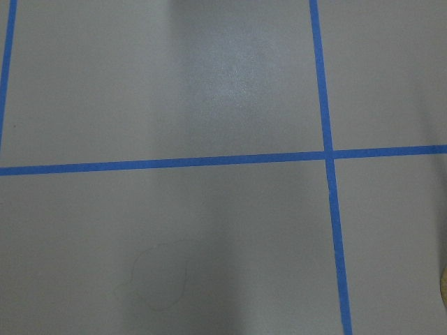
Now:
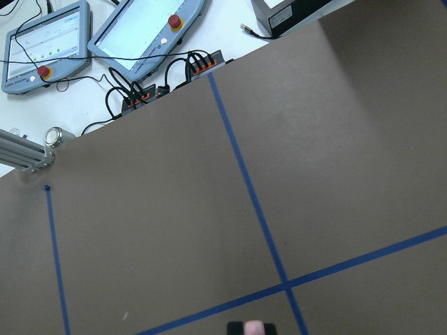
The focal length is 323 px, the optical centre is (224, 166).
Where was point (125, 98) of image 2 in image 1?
out of view
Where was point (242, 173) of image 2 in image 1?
[7, 34]
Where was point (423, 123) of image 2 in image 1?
[217, 46]
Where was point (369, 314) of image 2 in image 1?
[66, 226]
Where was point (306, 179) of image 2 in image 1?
[72, 64]
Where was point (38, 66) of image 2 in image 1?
out of view
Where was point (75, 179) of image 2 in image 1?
out of view
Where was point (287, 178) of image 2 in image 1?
[52, 56]
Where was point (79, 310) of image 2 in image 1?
out of view
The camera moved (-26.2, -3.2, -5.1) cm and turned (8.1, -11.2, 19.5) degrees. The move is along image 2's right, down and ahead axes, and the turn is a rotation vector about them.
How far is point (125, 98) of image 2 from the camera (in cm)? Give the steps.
In image 1: out of view, so can't triangulate
Depth by eye ≈ 75.1 cm
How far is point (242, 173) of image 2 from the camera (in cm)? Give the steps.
In image 1: (7, 34)
Lens distortion: small
With the camera's turn undone = (7, 34) rotated by (-8.1, 11.2, -19.5) degrees = (74, 153)
Parallax in x = 74 − 242 = -168 px
Pixels from centre = 74 − 224 = -150 px
Depth = (focal length × move right − pixels from centre × move ahead) ÷ parallax = (323 × (-26.2) − (-150) × (-5.1)) ÷ (-168) = (-8462.6 − 765) ÷ (-168) = -9227.6 ÷ (-168) = 54.9 cm
